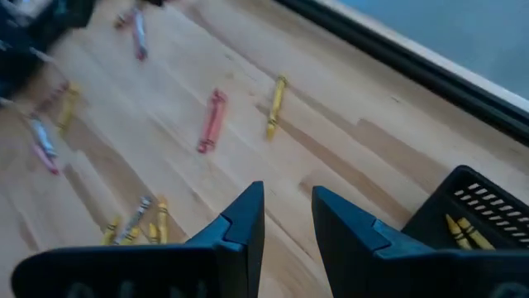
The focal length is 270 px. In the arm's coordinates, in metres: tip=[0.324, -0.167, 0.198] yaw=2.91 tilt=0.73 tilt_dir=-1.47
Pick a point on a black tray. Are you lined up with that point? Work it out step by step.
Black tray: pixel (471, 206)
Going straight down, the gripper lands at: (331, 223)
Gap right in the picture: about 0.135 m
Gap up in the picture: about 0.013 m
Picture right, in the arm's axes = (cos(yaw), sin(yaw)) = (cos(2.91), sin(2.91)) = (-0.973, 0.230)
Picture up, in the arm's axes = (-sin(yaw), cos(yaw)) = (-0.230, -0.973)
Move = gap right * picture right + gap up * picture up = 0.135 * (-0.973, 0.230) + 0.013 * (-0.230, -0.973) = (-0.134, 0.018) m
Target = tip + move = (0.324, -0.167) + (-0.134, 0.018) = (0.190, -0.149) m
Distance to move = sqrt((-0.134)^2 + 0.018^2) = 0.135 m
Lined up (within 0.02 m)? 0.135 >= 0.02, so no
